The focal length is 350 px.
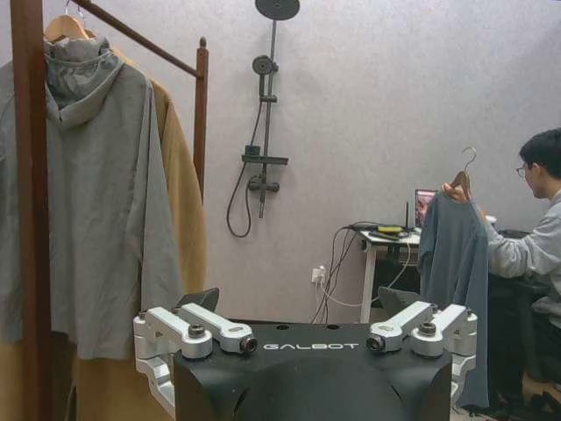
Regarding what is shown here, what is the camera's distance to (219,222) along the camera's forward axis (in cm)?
223.9

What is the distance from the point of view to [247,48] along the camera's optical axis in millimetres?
2114

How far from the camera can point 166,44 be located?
209.3cm

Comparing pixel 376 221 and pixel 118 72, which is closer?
pixel 118 72

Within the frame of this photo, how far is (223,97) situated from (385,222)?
130.1 cm

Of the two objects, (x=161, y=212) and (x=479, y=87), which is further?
(x=479, y=87)

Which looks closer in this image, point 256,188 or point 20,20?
point 20,20

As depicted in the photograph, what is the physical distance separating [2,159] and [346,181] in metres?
1.786

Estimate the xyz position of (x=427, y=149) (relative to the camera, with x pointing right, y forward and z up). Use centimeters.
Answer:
(92.5, 218.9, 42.0)

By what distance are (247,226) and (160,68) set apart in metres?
1.122

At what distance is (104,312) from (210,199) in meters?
1.476

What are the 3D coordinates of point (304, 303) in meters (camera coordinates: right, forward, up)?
(0.152, 2.306, -0.589)

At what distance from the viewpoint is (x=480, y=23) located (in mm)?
2095

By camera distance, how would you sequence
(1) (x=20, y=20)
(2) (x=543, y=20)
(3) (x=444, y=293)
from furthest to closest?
(2) (x=543, y=20), (3) (x=444, y=293), (1) (x=20, y=20)

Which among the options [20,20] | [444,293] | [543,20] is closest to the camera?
[20,20]

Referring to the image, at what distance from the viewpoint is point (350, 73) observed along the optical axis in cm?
213.2

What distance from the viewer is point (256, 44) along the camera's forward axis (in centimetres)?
211.1

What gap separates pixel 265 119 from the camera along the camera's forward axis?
7.075 ft

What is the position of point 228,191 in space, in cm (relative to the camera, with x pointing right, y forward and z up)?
(-34.2, 221.5, 15.3)

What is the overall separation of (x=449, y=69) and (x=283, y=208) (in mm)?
1346

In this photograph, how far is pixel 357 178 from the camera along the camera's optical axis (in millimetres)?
2210

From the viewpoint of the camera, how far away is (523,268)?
1217 mm

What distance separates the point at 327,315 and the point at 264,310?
1.382ft
